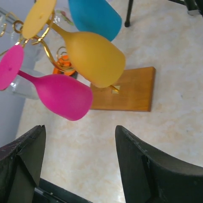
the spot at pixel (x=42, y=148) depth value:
133 millimetres.
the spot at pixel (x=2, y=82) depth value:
261 millimetres.
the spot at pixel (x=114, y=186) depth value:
479 millimetres.
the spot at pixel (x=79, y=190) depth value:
539 millimetres.
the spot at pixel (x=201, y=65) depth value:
446 millimetres.
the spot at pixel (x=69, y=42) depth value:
285 millimetres.
